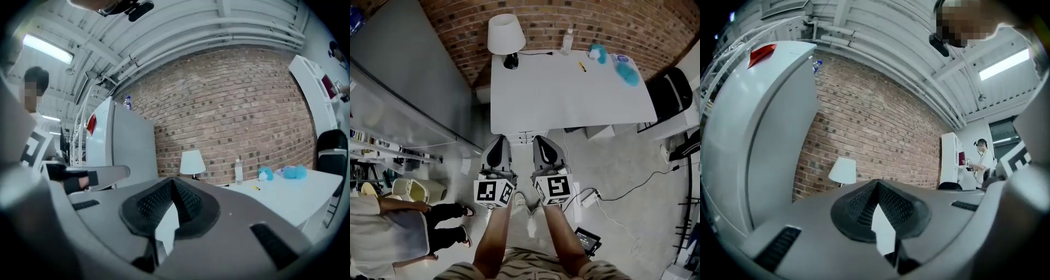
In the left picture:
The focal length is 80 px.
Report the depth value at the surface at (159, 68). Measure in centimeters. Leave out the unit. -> 111.7
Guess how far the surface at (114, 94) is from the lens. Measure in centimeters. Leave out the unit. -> 160.8
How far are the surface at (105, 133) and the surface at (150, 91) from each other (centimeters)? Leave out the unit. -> 96.5
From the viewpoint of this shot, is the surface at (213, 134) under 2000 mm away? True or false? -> True
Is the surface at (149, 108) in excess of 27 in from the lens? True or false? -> True
